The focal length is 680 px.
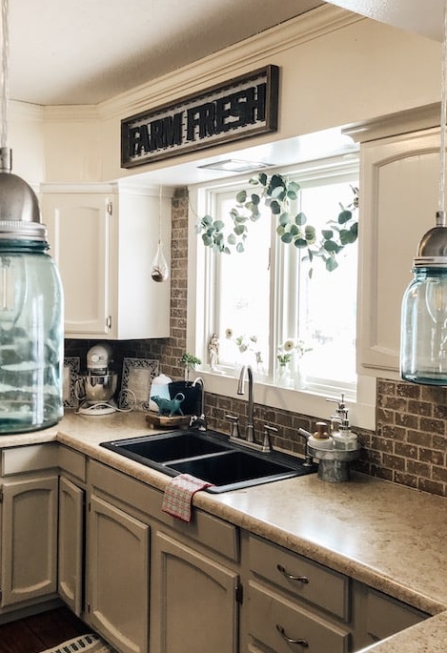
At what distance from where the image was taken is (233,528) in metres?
2.21

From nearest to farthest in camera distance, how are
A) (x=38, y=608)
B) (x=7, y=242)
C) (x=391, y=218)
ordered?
(x=7, y=242), (x=391, y=218), (x=38, y=608)

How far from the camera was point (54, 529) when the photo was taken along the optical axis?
3343 millimetres

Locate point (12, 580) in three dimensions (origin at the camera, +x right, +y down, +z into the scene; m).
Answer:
(-0.98, 1.18, 3.24)

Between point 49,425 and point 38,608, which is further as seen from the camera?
point 38,608

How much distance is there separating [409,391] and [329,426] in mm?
458

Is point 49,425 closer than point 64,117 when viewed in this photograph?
Yes

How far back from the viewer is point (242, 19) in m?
2.43

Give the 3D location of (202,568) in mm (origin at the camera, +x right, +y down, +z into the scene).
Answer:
(-71, 822, 2352)

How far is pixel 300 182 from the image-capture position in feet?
10.1

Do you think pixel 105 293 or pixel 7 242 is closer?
pixel 7 242

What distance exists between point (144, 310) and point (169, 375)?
0.39 m

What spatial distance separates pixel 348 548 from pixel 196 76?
80.2 inches

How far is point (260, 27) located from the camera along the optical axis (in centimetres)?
250

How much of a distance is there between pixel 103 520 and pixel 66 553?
44 centimetres

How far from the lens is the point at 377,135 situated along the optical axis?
2.21 m

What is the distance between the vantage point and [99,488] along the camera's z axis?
298 centimetres

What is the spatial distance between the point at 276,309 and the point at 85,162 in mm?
1371

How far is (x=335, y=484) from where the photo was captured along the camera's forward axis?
2.48 m

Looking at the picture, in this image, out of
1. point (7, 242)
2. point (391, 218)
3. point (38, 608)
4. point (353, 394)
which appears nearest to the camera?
point (7, 242)

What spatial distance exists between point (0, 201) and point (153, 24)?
1969 mm

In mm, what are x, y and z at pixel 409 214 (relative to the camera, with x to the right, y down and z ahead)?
(578, -347, 2112)

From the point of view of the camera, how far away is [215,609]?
2304 mm
